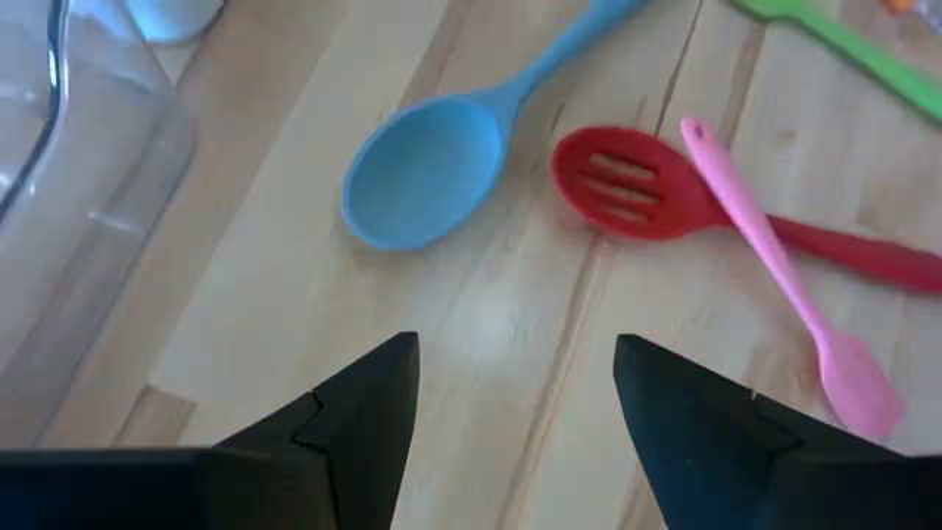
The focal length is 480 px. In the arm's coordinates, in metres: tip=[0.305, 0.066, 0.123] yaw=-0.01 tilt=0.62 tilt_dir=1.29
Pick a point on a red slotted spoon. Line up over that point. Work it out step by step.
Red slotted spoon: pixel (629, 183)
Going straight down, the gripper lands at: (451, 370)
Gap right in the image ≈ 0.086 m
Gap up in the image ≈ 0.092 m
Image right, in the arm's axes = (cos(yaw), sin(yaw)) = (cos(-0.01), sin(-0.01)) = (1.000, -0.010)
Image up, in the arm's axes = (-sin(yaw), cos(yaw)) = (0.010, 1.000)
Move = gap right × image right + gap up × image up = 0.086 × (1.000, -0.010) + 0.092 × (0.010, 1.000) = (0.087, 0.091) m
New position = tip + move = (0.305, 0.066) + (0.087, 0.091) = (0.392, 0.157) m
Distance to move = √(0.087² + 0.091²) = 0.126 m
Lined up to begin with (within 0.02 m)? 0.126 ≥ 0.02, so no
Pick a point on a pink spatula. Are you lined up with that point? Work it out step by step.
Pink spatula: pixel (869, 404)
Going straight down, the gripper lands at: (451, 370)
Gap right in the image ≈ 0.226 m
Gap up in the image ≈ -0.017 m
Image right, in the arm's axes = (cos(yaw), sin(yaw)) = (cos(-0.01), sin(-0.01)) = (1.000, -0.010)
Image up, in the arm's axes = (-sin(yaw), cos(yaw)) = (0.010, 1.000)
Move = gap right × image right + gap up × image up = 0.226 × (1.000, -0.010) + (-0.017) × (0.010, 1.000) = (0.226, -0.019) m
New position = tip + move = (0.305, 0.066) + (0.226, -0.019) = (0.531, 0.047) m
Distance to move = √(0.226² + (-0.019)²) = 0.227 m
Lined up (within 0.02 m)? 0.227 ≥ 0.02, so no
